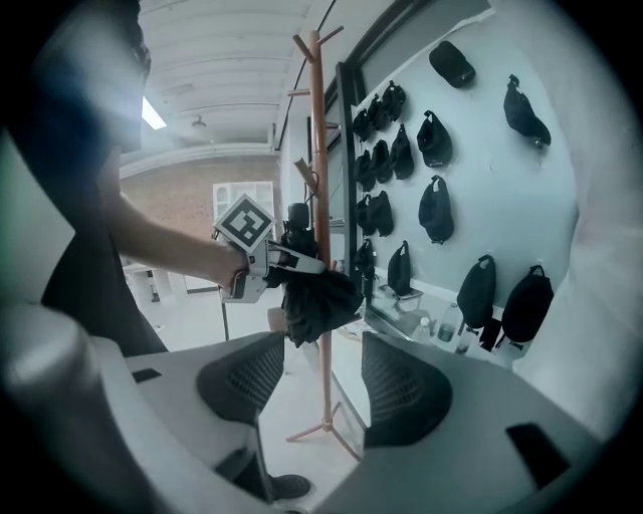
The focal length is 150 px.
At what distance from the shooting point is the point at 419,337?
0.549 m

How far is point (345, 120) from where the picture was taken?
2.931 ft

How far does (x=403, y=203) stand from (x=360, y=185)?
0.386m

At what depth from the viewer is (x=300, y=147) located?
172.1cm

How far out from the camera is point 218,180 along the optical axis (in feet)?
7.445

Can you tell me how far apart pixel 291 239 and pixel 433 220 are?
0.575 meters

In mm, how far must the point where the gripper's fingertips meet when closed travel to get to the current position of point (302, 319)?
174

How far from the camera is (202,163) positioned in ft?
6.862

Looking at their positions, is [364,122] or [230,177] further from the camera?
[230,177]

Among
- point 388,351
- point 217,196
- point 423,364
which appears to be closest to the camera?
point 423,364

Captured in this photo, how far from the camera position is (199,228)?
2284 millimetres

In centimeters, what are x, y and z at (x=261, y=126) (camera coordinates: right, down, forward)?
(-106.0, -229.3, 206.5)

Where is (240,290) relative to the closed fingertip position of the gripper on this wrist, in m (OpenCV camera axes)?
(-0.122, -0.001, 0.114)

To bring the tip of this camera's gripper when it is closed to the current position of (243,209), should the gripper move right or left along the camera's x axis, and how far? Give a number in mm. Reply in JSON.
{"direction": "left", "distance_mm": 104}

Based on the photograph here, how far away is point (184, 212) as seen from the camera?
2.136 m

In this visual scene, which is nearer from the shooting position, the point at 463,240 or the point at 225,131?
the point at 463,240

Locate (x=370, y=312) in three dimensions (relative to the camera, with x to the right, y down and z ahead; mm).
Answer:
(371, 426, 1114)

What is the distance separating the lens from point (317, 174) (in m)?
0.292

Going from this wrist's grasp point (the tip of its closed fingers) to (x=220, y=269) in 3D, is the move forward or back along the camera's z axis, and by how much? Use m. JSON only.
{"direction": "forward", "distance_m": 0.099}

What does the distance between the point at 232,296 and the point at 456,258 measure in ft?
2.438

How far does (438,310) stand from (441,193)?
57.8cm

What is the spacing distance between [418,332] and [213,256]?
747 mm

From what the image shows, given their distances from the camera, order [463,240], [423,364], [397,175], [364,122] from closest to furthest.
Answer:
[423,364] → [463,240] → [397,175] → [364,122]

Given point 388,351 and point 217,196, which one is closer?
point 388,351

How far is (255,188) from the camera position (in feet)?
7.819

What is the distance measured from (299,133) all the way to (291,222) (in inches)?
84.40

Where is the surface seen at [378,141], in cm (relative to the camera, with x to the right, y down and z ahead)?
(35.4, -74.2, 79.2)
